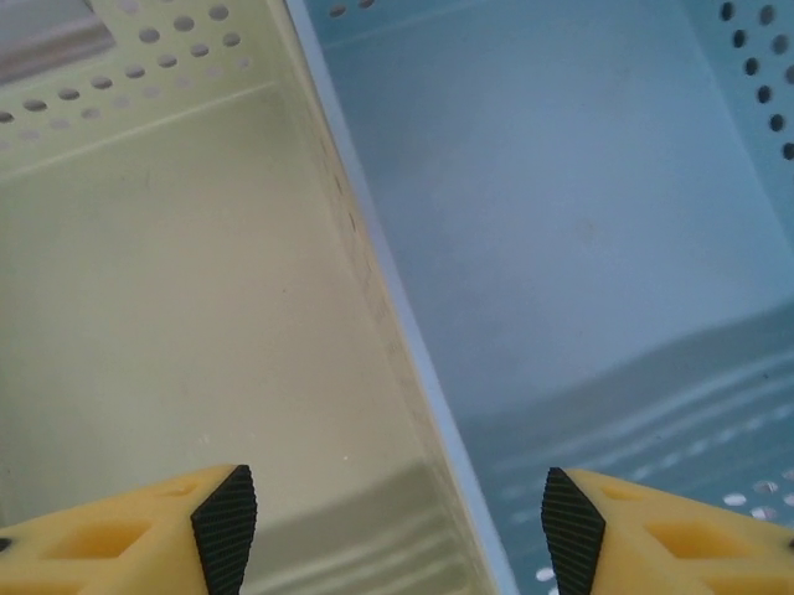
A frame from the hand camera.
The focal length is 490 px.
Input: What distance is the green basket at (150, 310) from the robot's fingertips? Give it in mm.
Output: 185 millimeters
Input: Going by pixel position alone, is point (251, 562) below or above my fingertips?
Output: below
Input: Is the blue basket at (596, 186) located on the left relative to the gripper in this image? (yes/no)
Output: no
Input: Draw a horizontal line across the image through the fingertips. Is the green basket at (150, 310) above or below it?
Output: above
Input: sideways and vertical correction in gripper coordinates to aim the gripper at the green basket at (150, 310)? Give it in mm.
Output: left 119 millimeters, then down 33 millimeters
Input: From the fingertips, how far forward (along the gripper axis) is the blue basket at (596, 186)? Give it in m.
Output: 0.178 meters
